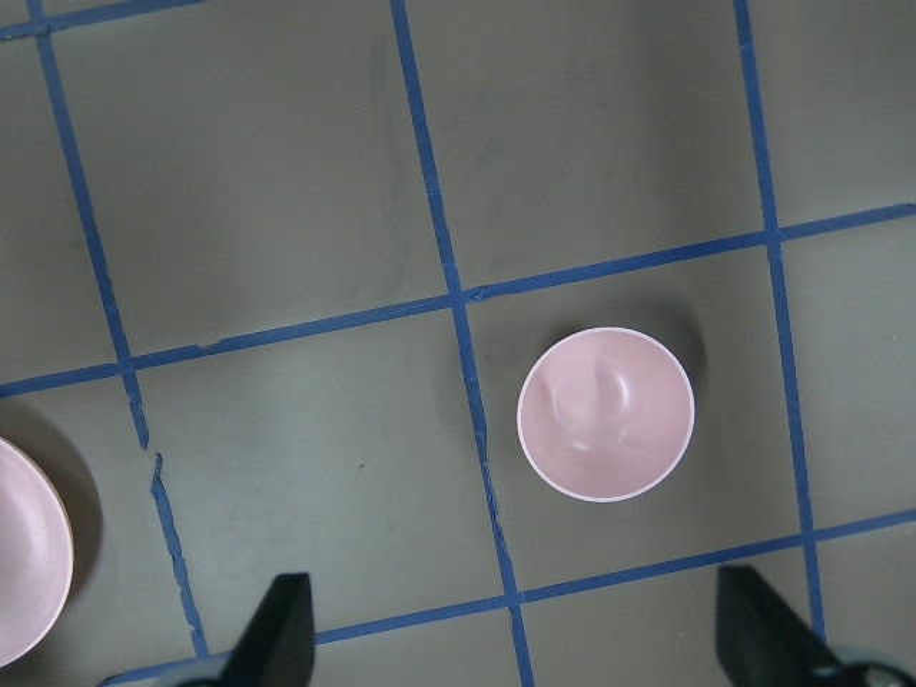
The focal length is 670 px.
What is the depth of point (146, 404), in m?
0.48
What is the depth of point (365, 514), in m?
0.50
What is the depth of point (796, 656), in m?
0.11
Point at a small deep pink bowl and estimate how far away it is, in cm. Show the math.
Location: (606, 401)
Edge pixels: (517, 415), (693, 415)
Size in the image = 693 − 517 = 176 px
Physical size ≈ 11.8 cm
Depth = focal length × physical size / size in the image = 670 × 11.8 / 176 = 44.9 cm
